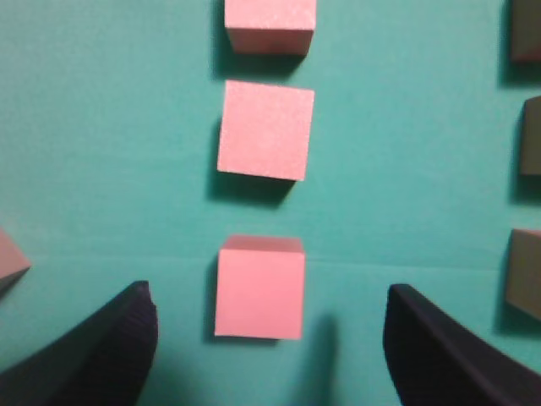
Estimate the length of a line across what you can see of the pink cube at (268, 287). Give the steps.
Physical size: about 3.0 cm
Edge pixels: (217, 285), (304, 289)
Size in the image = sqrt((304 - 217)^2 + (289 - 285)^2) = 87 px
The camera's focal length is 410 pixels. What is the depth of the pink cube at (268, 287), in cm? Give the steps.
Depth = focal length * physical size / size in the image = 410 * 3.0 / 87 = 14.1 cm
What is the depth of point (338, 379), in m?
0.175
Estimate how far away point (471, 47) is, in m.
0.167
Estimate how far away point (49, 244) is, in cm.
17.3
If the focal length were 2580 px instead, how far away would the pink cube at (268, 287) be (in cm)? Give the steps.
Depth = focal length * physical size / size in the image = 2580 * 3.0 / 87 = 89.0 cm
